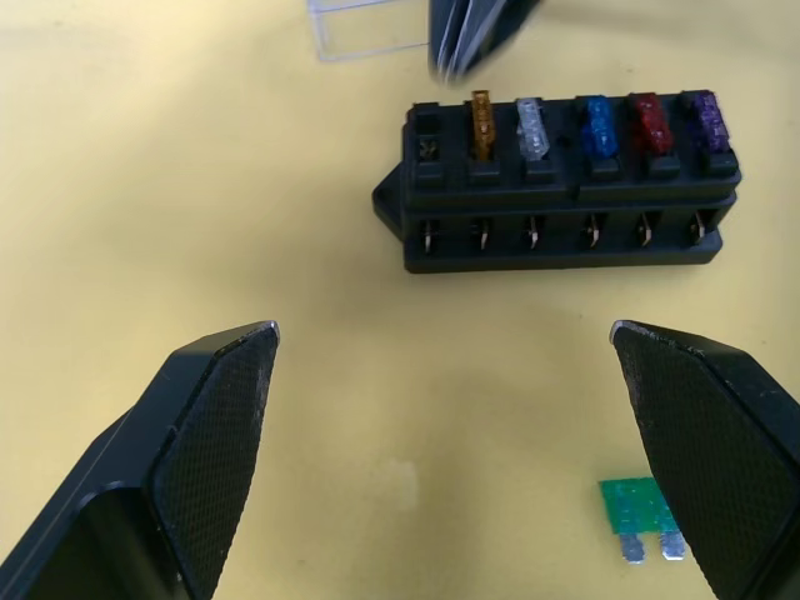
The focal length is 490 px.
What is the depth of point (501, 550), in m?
0.119
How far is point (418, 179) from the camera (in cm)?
13.5
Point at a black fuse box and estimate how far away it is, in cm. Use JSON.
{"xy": [615, 196], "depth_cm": 13.4}
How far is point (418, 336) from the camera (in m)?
0.149
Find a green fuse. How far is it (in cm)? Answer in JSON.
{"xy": [638, 509], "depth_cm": 11.6}
